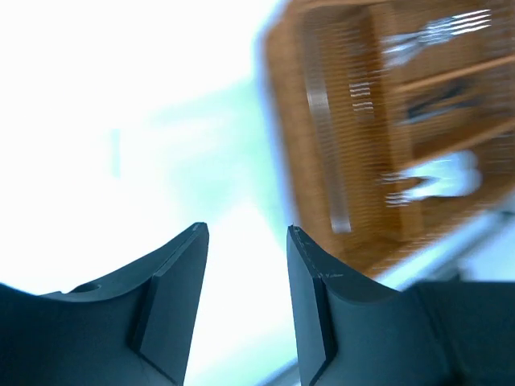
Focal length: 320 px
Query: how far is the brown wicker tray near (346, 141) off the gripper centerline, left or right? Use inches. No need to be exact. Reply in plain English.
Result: Relative to the jaws, the side-to-side position of the brown wicker tray near (346, 141) is 4 in right.
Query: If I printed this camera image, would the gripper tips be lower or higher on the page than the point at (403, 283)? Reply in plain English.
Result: In the camera image, the gripper tips appear higher than the point at (403, 283).
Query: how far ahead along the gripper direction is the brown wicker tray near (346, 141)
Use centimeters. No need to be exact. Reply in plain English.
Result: The remaining forward travel before the fingers are even with the brown wicker tray near (346, 141) is 20 cm.
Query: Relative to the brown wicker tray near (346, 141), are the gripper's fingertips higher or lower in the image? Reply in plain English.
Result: The gripper's fingertips are lower in the image.
